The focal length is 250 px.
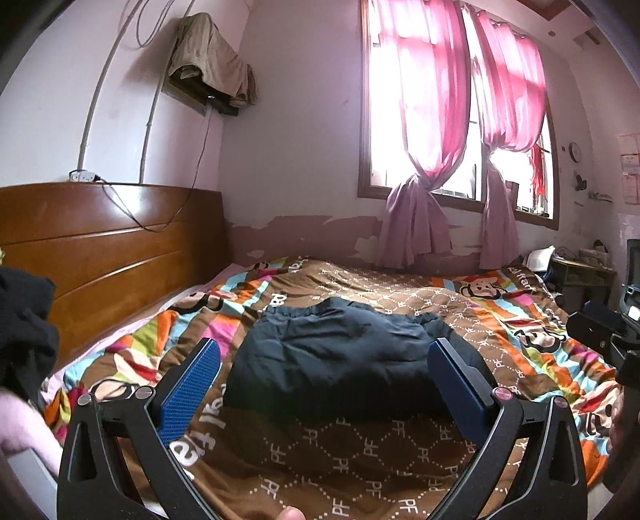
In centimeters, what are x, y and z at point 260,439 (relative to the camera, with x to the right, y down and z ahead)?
(-10.3, 28.6, 33.3)

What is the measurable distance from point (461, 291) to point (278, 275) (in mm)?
997

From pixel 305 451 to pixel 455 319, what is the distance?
65.9cm

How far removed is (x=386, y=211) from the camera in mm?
1395

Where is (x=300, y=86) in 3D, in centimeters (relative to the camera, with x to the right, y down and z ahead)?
(-14.1, -122.4, 129.8)

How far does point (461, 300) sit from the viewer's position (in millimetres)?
824

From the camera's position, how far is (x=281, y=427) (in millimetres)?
354

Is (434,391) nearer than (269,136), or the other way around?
(434,391)

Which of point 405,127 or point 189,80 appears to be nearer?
point 189,80

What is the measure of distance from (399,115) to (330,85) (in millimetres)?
503

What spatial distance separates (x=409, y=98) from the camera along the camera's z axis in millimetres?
1183

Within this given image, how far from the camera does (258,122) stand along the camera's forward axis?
4.518 feet

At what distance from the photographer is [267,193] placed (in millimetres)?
1485

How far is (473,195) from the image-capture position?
1440mm

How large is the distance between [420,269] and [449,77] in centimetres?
136.0

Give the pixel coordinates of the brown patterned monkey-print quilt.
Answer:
(499,315)

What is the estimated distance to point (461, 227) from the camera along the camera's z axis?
4.653 ft

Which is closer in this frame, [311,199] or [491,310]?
[491,310]
